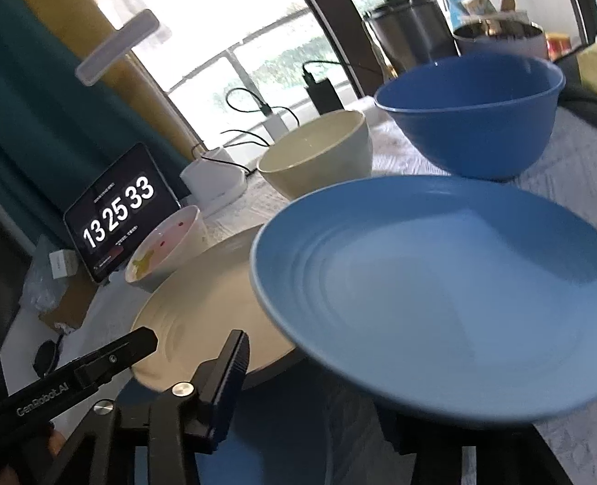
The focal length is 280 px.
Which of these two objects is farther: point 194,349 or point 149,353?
point 194,349

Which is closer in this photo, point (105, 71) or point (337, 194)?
point (337, 194)

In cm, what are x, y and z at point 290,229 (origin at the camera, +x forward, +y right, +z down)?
(14.8, -0.4, -0.7)

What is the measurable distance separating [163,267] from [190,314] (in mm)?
60

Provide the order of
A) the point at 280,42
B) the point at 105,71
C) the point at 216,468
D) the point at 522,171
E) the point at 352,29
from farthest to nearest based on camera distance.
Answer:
the point at 280,42 > the point at 352,29 > the point at 105,71 > the point at 522,171 > the point at 216,468

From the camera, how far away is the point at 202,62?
1560 millimetres

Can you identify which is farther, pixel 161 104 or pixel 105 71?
pixel 161 104

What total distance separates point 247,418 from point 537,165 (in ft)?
0.975

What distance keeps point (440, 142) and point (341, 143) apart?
3.20 inches

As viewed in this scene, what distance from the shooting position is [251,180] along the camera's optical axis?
441 mm

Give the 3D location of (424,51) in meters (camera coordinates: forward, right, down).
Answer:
(0.225, 0.130, -0.205)

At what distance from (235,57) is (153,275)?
1870 millimetres

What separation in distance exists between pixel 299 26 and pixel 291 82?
0.422m

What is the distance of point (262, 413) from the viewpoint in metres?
0.146

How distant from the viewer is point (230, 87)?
1709mm

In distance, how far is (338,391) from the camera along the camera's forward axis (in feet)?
0.464

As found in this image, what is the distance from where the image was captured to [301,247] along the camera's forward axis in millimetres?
149

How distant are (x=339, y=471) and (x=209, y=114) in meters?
2.114

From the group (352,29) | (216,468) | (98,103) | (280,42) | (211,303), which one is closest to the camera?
(216,468)

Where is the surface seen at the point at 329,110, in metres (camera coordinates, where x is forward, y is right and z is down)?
(0.378, 0.044, -0.194)

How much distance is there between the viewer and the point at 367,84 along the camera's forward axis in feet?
1.592

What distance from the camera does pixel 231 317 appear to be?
0.689 feet

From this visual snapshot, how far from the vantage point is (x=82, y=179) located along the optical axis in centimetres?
45.6
